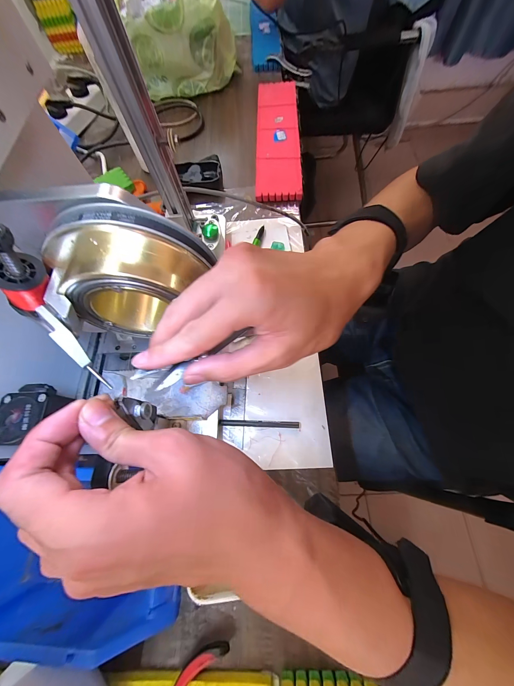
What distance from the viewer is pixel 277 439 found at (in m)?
0.28

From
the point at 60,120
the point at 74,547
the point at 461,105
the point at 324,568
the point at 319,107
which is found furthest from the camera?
the point at 461,105

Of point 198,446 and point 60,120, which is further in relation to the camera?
point 60,120

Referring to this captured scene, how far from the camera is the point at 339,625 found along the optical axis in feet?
0.37

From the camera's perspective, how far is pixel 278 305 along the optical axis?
0.411 feet

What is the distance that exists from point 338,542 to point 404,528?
734 millimetres

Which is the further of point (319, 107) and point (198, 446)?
point (319, 107)

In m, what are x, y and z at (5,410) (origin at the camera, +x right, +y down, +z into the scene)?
(-0.208, 0.056, 0.205)

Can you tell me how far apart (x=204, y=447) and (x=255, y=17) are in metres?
0.99

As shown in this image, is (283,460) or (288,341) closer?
(288,341)

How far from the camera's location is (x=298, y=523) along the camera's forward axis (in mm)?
123

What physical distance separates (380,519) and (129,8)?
1.25 metres

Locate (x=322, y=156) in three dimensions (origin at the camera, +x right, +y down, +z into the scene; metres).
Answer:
(0.376, -1.063, 1.416)

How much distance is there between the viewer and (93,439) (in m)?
0.13

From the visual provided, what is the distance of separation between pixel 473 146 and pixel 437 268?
17.9cm

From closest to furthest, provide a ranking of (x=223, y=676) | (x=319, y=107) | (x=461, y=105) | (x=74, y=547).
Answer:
(x=74, y=547)
(x=223, y=676)
(x=319, y=107)
(x=461, y=105)

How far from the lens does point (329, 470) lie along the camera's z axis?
0.884ft

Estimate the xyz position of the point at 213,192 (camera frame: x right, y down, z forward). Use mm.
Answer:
(-65, -225, 372)

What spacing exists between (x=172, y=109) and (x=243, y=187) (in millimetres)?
287

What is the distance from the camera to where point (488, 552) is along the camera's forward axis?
1.866 feet

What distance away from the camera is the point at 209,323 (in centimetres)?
13.3

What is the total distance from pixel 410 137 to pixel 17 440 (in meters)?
1.93

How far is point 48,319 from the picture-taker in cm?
15.4
